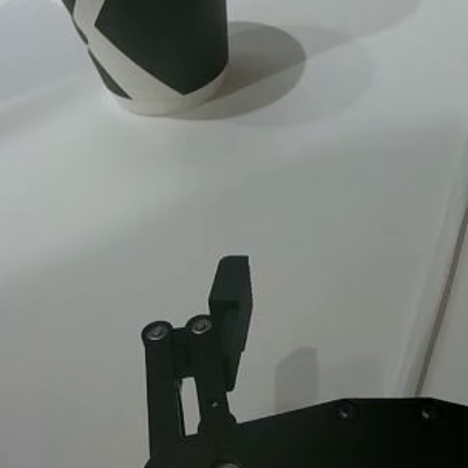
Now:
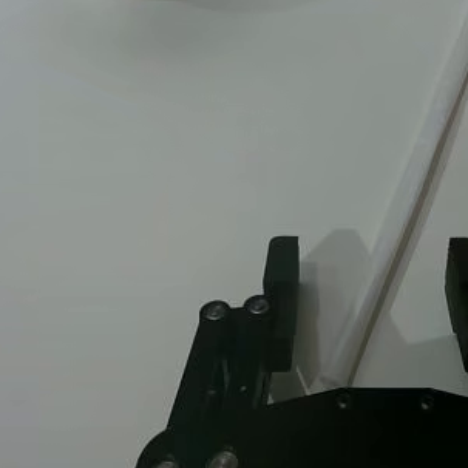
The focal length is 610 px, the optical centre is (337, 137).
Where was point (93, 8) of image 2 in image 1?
[148, 132]
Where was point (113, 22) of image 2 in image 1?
[166, 143]
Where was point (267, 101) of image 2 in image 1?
[306, 202]
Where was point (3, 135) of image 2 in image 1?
[80, 247]
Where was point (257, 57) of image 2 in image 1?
[293, 165]
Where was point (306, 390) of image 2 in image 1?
hidden
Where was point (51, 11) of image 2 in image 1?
[112, 137]
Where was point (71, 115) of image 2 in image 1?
[137, 226]
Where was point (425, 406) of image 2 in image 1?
on the gripper
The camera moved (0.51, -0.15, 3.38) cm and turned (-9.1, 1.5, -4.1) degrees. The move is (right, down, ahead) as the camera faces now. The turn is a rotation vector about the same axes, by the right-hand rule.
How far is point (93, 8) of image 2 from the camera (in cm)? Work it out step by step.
Match in image 1: (148, 132)
Lens distortion: small
Corrected for the turn = (148, 132) rotated by (9.1, -1.5, 4.1) degrees = (132, 19)
Parallax in x = 132 − 93 = 39 px
Pixels from centre = 132 − 337 = -205 px
Depth = (focal length × move right − pixels from centre × move ahead) ÷ parallax = (610 × 0.51 − (-205) × 3.38) ÷ 39 = (311.1 − (-692.9)) ÷ 39 = 1004 ÷ 39 = 25.7 cm
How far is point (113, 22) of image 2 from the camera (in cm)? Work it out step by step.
Match in image 1: (166, 143)
Lens distortion: small
Corrected for the turn = (166, 143) rotated by (9.1, -1.5, 4.1) degrees = (150, 32)
Parallax in x = 150 − 113 = 37 px
Pixels from centre = 150 − 337 = -187 px
Depth = (focal length × move right − pixels from centre × move ahead) ÷ parallax = (610 × 0.51 − (-187) × 3.38) ÷ 37 = (311.1 − (-632.06)) ÷ 37 = 943.16 ÷ 37 = 25.5 cm
